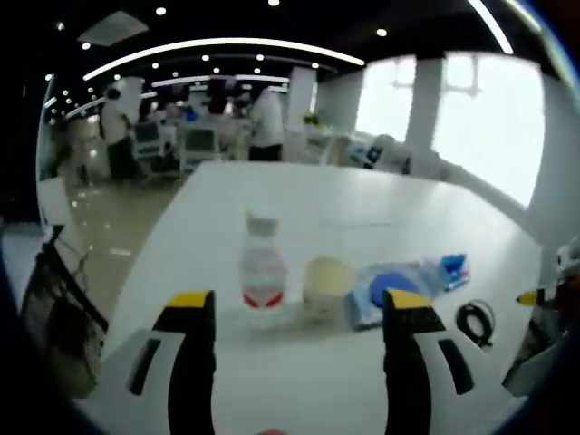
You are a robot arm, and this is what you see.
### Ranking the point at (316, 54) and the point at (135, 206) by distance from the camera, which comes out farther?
The point at (316, 54)

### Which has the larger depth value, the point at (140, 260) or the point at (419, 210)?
The point at (419, 210)

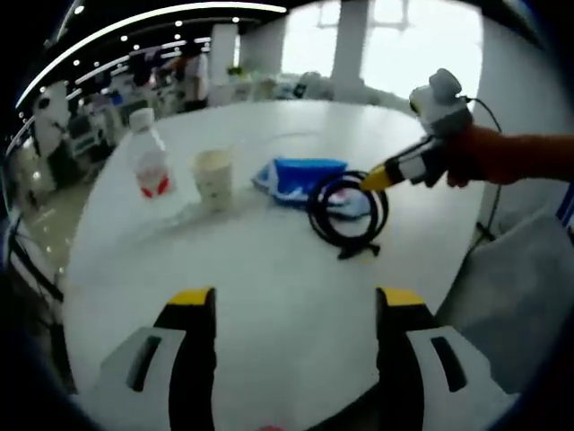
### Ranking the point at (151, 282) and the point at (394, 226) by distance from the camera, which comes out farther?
The point at (394, 226)

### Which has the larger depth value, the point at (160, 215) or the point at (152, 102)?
The point at (152, 102)

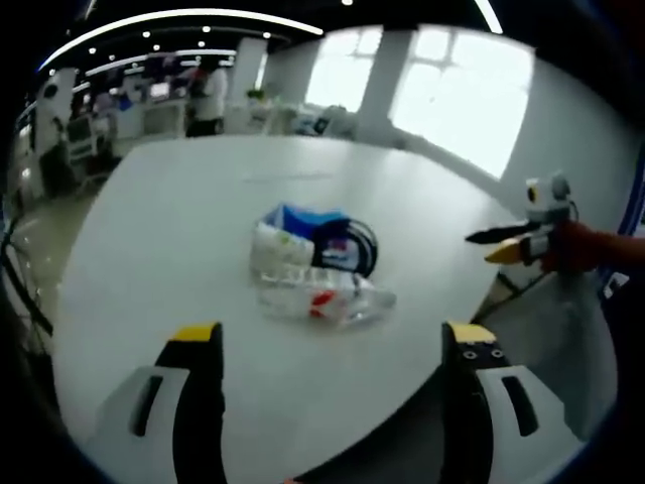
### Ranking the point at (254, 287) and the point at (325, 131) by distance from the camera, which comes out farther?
The point at (325, 131)

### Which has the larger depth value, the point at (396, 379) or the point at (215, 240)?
The point at (215, 240)

